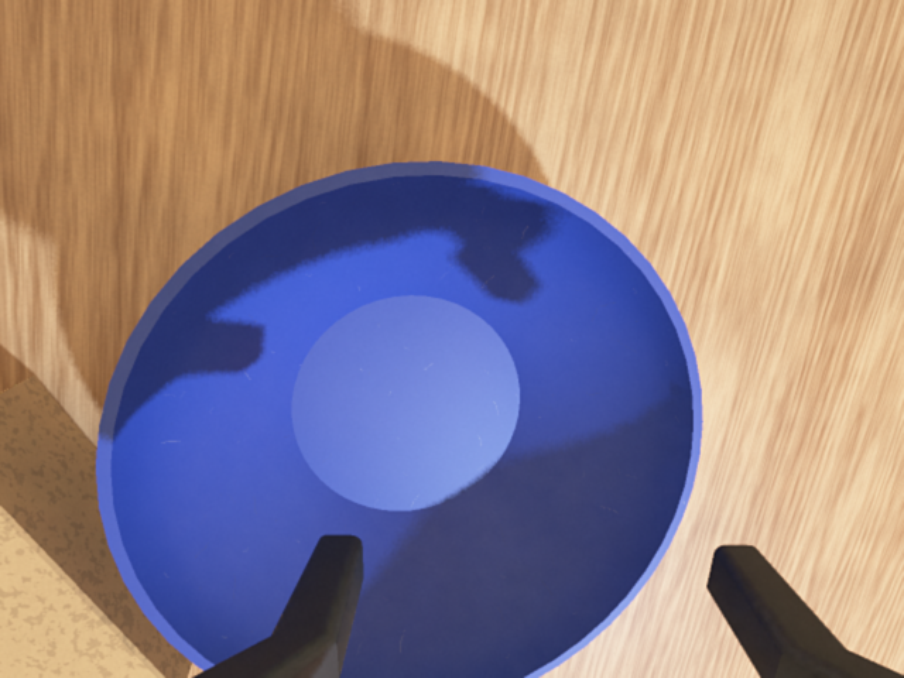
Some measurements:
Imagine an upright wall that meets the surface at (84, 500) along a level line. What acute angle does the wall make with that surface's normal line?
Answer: 90 degrees.
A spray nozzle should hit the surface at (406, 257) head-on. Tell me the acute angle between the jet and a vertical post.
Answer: 45 degrees.
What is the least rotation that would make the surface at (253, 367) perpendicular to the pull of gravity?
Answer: 45 degrees.
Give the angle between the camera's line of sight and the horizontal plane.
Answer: 71 degrees.
